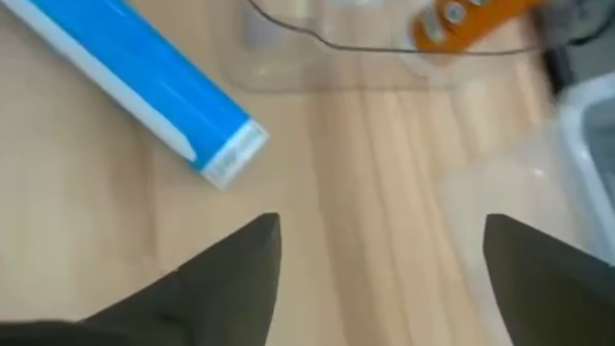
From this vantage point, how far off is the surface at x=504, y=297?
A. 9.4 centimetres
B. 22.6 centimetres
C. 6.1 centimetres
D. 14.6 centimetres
A
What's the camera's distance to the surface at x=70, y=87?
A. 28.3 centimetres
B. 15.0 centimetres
A
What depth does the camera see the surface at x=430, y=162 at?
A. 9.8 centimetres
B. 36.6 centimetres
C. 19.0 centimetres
B
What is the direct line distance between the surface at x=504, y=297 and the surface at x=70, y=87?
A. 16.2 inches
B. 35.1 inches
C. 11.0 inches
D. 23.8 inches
C
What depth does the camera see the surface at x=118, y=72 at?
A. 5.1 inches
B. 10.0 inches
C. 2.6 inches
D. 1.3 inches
B
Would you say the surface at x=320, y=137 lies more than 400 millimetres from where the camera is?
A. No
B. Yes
A
